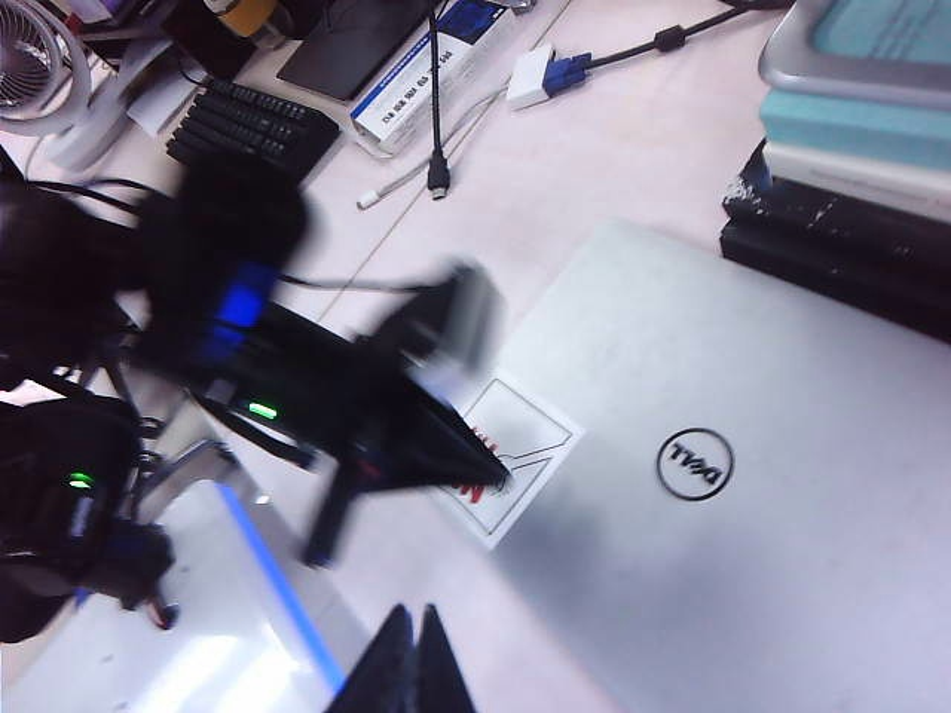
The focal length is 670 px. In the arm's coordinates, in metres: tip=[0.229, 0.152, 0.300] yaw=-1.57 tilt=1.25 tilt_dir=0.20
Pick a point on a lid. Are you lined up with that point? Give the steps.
Lid: pixel (773, 490)
Spot straight below the gripper: below the image
Error right in the image ≈ 0.025 m
Error up in the image ≈ 0.124 m
Image right, in the arm's axes = (cos(yaw), sin(yaw)) = (cos(-1.57), sin(-1.57)) = (0.001, -1.000)
Image up, in the arm's axes = (-sin(yaw), cos(yaw)) = (1.000, 0.001)
Move = error right * image right + error up * image up = 0.025 * (0.001, -1.000) + 0.124 * (1.000, 0.001) = (0.124, -0.025) m
New position = tip + move = (0.229, 0.152) + (0.124, -0.025) = (0.353, 0.127) m
Length of the move = sqrt(0.124^2 + (-0.025)^2) = 0.126 m
Lined up (within 0.02 m)? 0.126 >= 0.02, so no
